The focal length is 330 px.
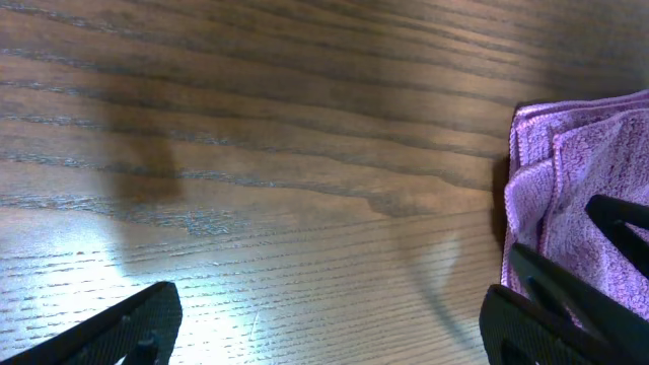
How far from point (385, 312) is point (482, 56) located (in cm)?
14.1

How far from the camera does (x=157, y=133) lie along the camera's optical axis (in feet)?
0.388

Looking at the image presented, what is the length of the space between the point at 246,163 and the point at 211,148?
1.5 centimetres

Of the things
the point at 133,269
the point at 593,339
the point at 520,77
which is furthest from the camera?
the point at 520,77

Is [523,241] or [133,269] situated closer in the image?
[133,269]

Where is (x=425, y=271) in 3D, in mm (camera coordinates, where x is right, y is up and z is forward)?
(53, -47, 177)

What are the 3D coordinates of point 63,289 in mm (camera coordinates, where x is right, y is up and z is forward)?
(-94, -38, 116)

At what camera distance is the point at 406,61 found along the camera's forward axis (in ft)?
0.494

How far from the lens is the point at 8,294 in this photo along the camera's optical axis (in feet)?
0.362

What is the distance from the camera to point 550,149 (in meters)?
0.185

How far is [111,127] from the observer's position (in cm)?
11.3

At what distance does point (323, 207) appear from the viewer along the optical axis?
0.148m

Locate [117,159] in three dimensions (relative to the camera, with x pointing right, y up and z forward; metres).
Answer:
(-0.074, 0.008, 0.115)

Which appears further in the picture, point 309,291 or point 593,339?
point 309,291

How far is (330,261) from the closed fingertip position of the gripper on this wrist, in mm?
59

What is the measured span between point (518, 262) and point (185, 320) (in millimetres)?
160

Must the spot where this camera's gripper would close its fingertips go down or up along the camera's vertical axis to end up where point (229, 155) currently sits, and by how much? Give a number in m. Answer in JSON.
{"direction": "up", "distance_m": 0.044}

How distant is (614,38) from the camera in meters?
0.202

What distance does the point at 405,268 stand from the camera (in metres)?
0.171

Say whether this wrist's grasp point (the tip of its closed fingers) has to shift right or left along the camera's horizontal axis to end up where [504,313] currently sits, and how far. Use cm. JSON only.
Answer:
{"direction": "right", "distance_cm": 4.6}

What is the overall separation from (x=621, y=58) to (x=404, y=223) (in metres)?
0.183

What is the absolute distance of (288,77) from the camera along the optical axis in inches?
5.21

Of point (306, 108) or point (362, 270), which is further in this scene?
point (362, 270)

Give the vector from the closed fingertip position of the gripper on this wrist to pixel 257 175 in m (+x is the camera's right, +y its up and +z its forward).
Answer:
(-0.028, 0.037, 0.039)

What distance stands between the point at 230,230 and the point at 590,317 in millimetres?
144

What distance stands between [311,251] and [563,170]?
149 mm

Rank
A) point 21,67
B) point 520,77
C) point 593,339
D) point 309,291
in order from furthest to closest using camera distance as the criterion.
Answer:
1. point 520,77
2. point 309,291
3. point 21,67
4. point 593,339
